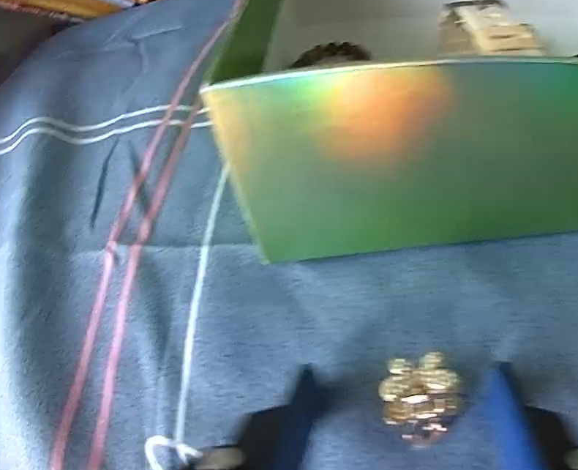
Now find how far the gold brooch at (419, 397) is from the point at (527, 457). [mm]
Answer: 39 millimeters.
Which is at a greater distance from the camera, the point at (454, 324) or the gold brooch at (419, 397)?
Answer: The point at (454, 324).
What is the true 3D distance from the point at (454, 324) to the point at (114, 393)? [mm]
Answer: 116 millimeters.
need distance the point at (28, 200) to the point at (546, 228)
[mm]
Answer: 249 millimeters.
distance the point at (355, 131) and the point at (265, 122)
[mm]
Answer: 23 millimeters.
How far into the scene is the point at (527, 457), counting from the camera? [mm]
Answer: 70 millimeters.
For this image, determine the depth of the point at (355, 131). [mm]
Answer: 113 millimeters.
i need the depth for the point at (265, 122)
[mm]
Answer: 113 millimeters.
